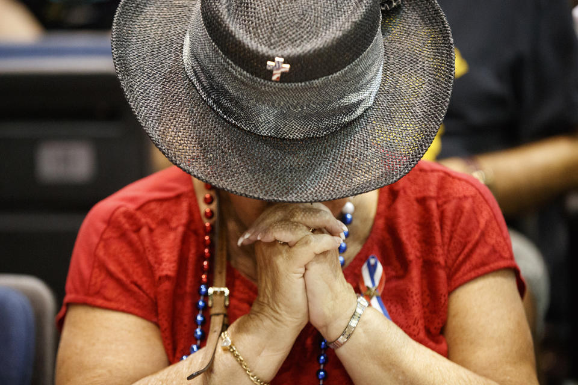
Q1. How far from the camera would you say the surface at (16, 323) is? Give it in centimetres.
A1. It's about 111.6 centimetres away.

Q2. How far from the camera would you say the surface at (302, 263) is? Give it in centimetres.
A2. It's about 97.1 centimetres away.

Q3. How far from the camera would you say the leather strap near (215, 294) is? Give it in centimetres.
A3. It's about 104.7 centimetres away.

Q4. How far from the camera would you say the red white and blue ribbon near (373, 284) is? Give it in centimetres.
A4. It's about 105.7 centimetres away.

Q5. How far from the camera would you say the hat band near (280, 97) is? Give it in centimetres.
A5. It's about 88.6 centimetres away.

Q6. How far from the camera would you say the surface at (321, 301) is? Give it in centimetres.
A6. It's about 98.4 centimetres away.

